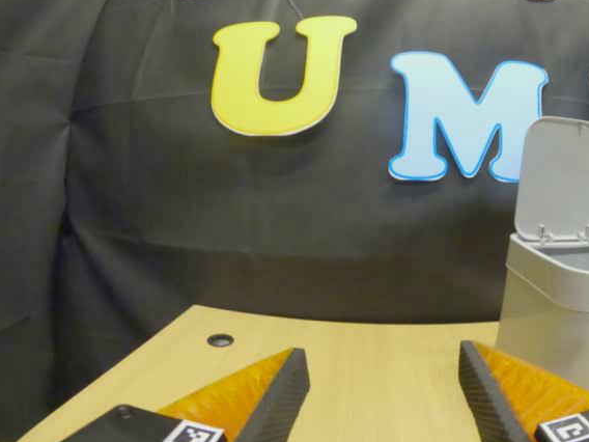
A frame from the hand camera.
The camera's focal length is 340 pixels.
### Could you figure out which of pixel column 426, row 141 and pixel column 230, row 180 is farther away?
pixel column 230, row 180

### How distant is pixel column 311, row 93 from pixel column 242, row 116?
~15.6 centimetres

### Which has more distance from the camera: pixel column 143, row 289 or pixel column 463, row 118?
pixel column 143, row 289

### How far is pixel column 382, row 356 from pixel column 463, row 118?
~55.7 centimetres

